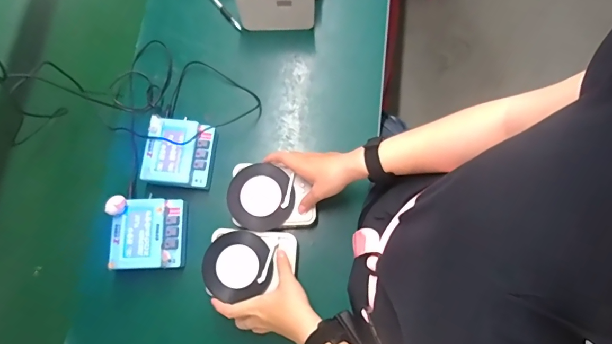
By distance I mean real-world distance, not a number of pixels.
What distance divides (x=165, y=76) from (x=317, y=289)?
0.441 meters

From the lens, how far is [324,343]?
45.9 cm

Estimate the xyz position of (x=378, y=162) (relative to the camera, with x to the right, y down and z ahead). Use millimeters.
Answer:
(93, -12, 494)

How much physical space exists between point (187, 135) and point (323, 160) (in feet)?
0.731

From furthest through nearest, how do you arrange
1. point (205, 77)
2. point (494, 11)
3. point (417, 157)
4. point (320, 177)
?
point (494, 11)
point (205, 77)
point (320, 177)
point (417, 157)

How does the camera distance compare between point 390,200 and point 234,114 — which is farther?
point 234,114

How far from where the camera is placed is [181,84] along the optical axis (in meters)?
0.672

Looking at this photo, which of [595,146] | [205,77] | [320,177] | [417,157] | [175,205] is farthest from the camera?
[205,77]

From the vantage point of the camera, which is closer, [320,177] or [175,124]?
[320,177]

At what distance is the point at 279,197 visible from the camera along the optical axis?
0.582m

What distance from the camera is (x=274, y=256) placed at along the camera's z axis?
1.871ft

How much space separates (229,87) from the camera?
0.676m

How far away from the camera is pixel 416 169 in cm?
47.4

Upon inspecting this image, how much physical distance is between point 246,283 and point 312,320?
0.121m

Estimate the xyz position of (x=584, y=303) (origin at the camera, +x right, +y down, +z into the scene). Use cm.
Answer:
(12.3, 5.8, 16.9)

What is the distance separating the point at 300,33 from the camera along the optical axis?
69.8 cm

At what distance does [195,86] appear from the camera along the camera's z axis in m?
0.675

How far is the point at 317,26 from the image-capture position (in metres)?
0.707

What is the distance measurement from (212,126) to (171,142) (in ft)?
0.221

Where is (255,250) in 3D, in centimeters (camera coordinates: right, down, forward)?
(-7.4, 11.6, 57.4)

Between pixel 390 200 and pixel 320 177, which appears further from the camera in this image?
pixel 320 177

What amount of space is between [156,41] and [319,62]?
28.9 cm

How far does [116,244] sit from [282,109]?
1.085 ft
